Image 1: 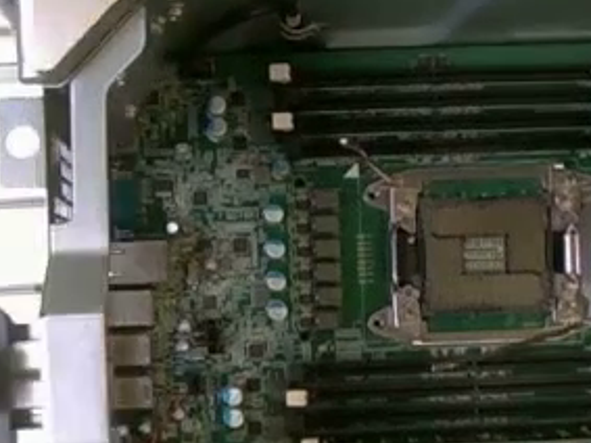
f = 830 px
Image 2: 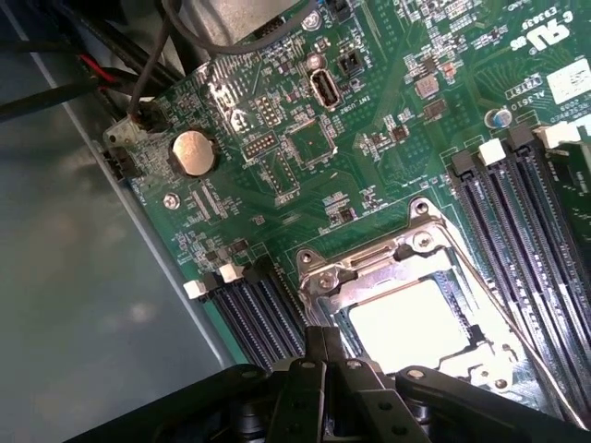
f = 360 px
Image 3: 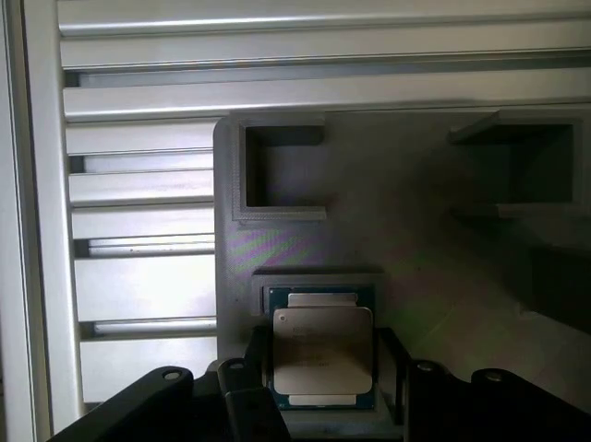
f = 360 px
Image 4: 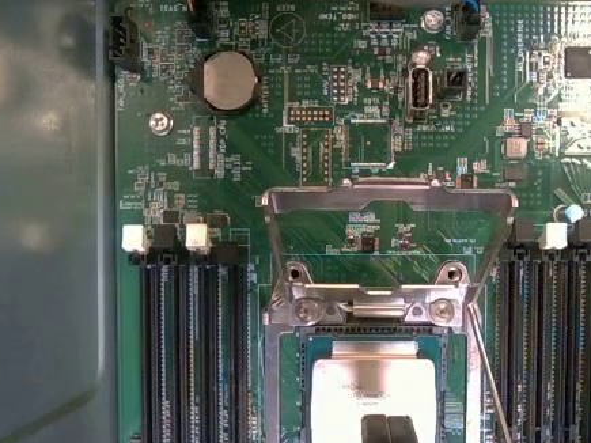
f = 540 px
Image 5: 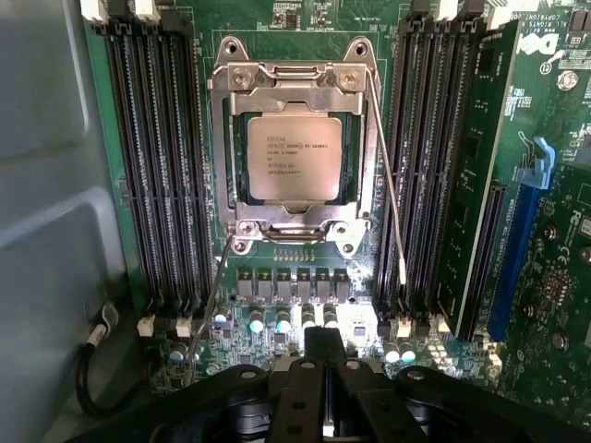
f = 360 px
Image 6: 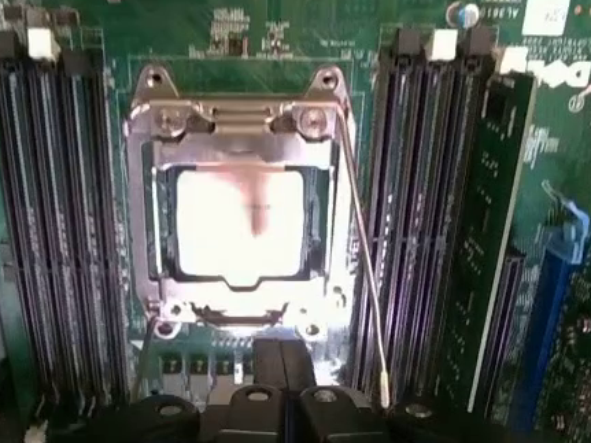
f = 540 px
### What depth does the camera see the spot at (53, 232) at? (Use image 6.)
184 millimeters.

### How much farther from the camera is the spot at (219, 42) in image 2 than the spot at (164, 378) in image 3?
68 millimeters.

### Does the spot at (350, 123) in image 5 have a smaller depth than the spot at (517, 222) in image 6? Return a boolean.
True

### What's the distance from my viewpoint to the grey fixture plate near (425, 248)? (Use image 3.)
164 millimeters.

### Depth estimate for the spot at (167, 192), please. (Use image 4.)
196 millimeters.

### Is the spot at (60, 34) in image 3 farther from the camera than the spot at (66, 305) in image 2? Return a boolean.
True

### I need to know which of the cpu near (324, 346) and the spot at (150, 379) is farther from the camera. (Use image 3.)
The cpu near (324, 346).

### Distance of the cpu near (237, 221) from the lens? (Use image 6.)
183 millimeters.

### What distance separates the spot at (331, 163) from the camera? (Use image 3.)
162 millimeters.

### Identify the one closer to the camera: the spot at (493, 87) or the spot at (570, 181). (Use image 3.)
The spot at (570, 181).

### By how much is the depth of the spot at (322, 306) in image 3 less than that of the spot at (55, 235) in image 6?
35 millimeters.

